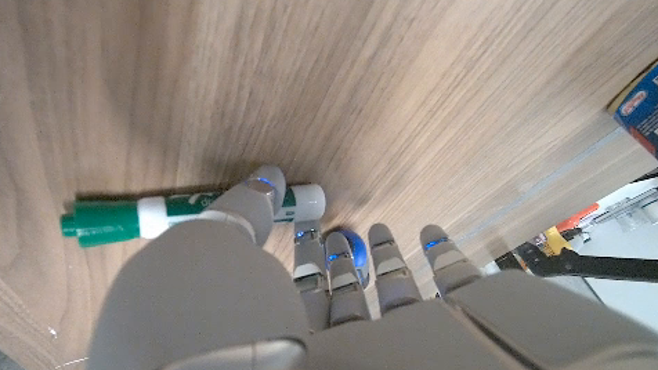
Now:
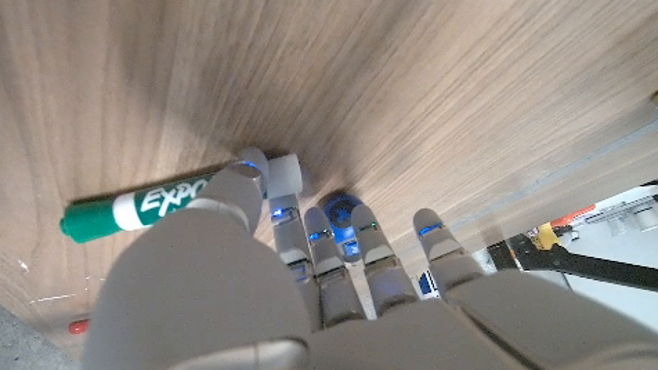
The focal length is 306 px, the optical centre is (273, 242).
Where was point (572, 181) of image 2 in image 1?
[559, 188]
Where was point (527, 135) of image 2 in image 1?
[500, 156]
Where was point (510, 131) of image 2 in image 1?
[483, 155]
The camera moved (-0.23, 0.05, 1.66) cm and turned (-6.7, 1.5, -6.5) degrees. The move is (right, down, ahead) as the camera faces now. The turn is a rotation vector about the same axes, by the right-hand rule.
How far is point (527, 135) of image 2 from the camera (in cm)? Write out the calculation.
Same point in image 1: (500, 156)
Lens distortion: small, but non-square pixels can throw off triangulation
Depth ≈ 20.5 cm
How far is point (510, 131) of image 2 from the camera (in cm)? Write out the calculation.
Same point in image 1: (483, 155)
Lens distortion: small, but non-square pixels can throw off triangulation
Depth ≈ 19.4 cm
